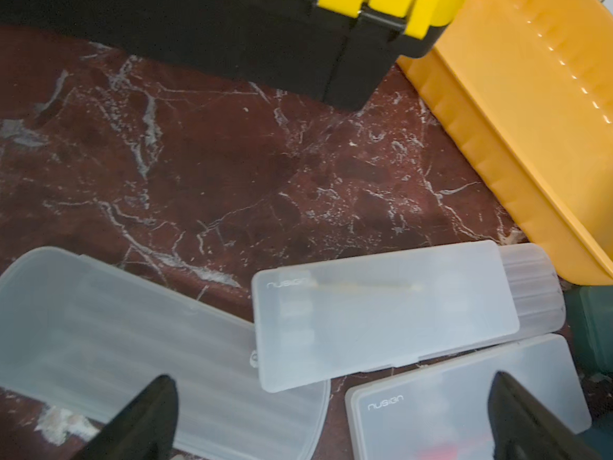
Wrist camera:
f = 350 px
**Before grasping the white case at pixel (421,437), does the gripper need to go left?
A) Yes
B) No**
B

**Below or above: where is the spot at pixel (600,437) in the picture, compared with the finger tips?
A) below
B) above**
A

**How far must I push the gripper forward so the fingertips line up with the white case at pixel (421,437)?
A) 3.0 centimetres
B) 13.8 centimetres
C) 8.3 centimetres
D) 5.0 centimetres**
C

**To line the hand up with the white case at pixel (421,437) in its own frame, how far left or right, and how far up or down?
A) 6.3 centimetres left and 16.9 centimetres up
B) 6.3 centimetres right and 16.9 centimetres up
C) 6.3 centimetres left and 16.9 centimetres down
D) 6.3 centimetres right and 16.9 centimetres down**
D

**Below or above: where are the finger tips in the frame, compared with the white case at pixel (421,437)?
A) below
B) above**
B

